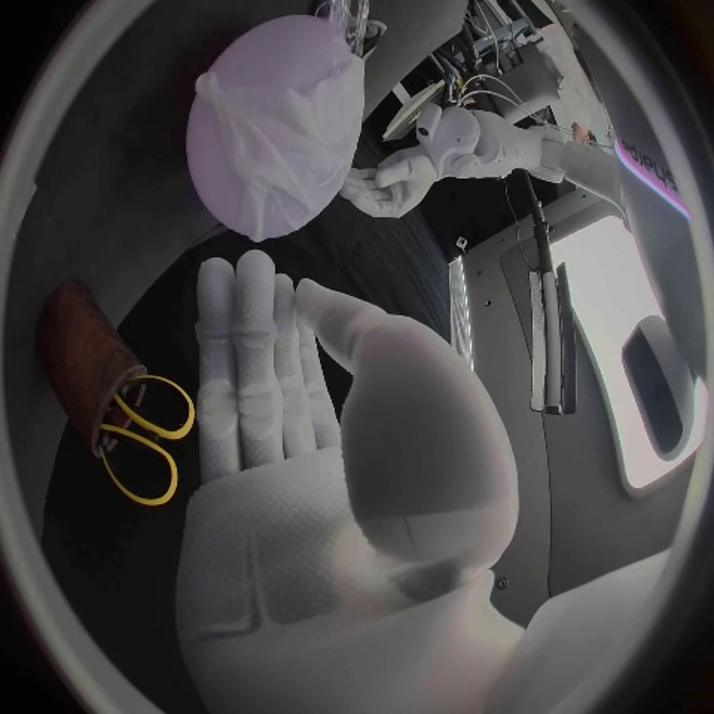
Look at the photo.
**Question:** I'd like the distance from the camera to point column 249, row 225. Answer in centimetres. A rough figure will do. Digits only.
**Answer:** 15

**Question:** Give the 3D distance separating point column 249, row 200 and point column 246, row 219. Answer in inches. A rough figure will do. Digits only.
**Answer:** 1

